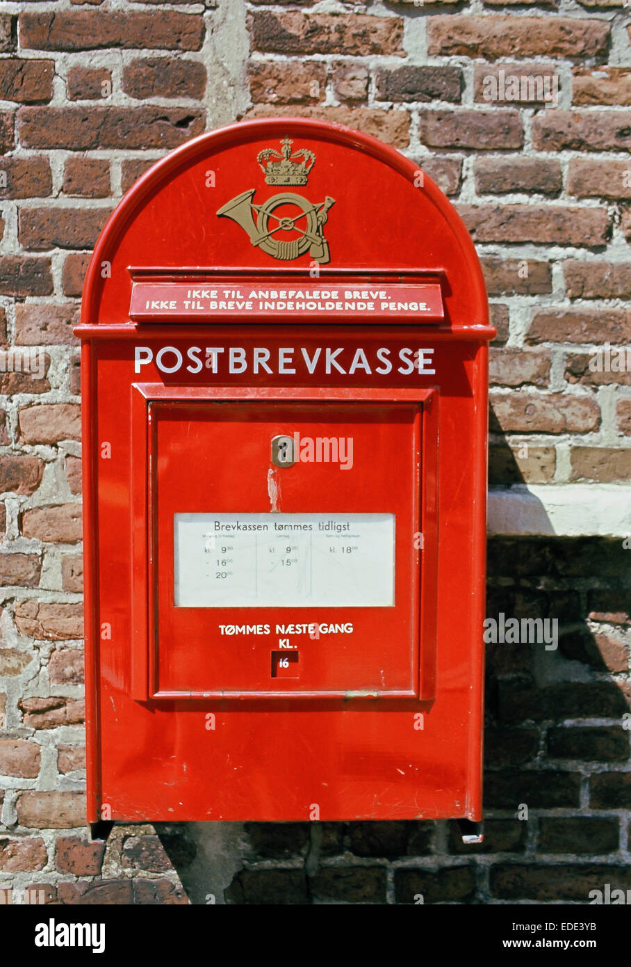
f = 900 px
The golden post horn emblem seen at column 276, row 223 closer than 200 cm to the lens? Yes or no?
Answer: Yes.
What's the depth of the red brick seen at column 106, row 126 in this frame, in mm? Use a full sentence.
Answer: The red brick seen at column 106, row 126 appears at a camera distance of 1201 mm.
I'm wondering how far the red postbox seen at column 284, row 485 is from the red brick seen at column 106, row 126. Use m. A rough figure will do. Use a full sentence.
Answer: The Euclidean distance from the red brick seen at column 106, row 126 to the red postbox seen at column 284, row 485 measures 0.59 m.
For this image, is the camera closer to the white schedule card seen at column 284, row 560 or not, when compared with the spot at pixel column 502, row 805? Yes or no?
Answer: Yes.
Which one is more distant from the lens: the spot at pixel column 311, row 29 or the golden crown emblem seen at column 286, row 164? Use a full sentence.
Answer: In this photo, of the spot at pixel column 311, row 29 and the golden crown emblem seen at column 286, row 164, the more distant one is the spot at pixel column 311, row 29.
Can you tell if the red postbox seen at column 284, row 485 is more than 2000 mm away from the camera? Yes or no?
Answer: No.
